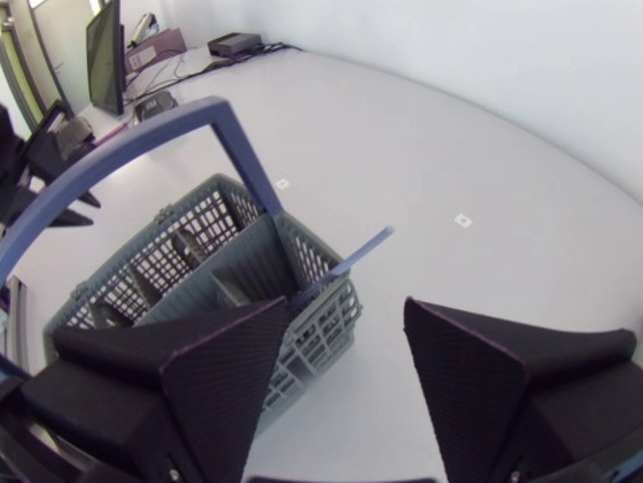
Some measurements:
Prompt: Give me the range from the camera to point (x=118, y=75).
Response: 64.2 centimeters

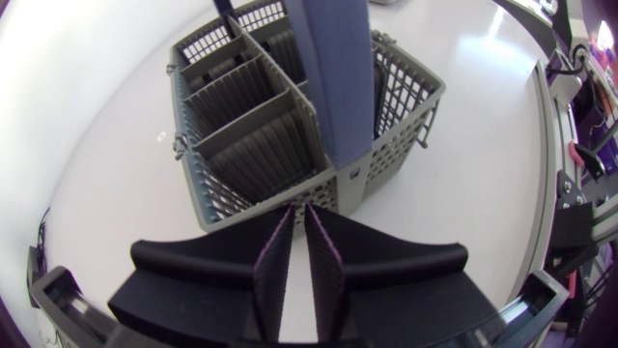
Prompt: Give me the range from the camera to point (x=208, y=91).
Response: 17.8 centimeters

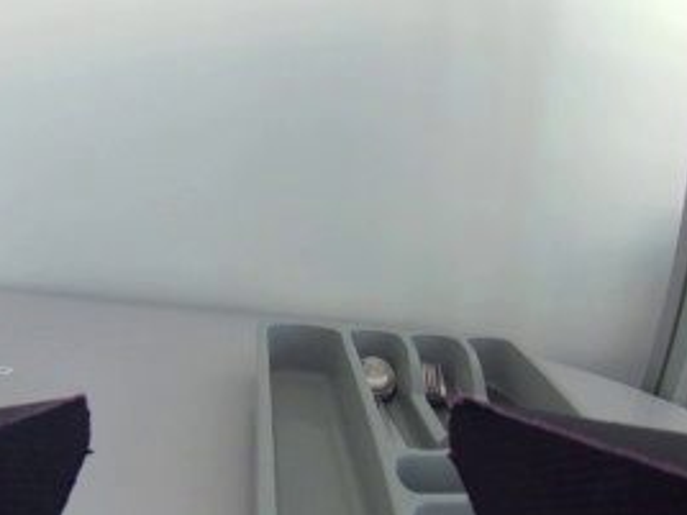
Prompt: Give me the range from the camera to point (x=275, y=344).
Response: 59.4 centimeters

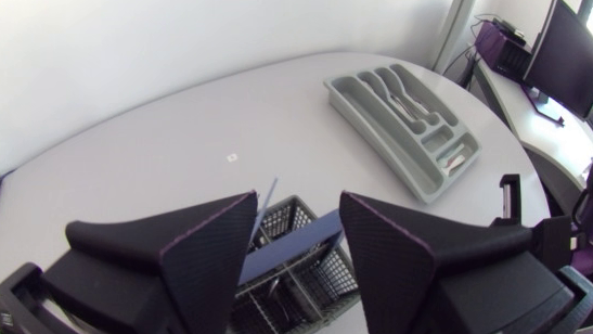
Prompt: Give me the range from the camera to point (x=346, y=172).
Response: 47.1 centimeters

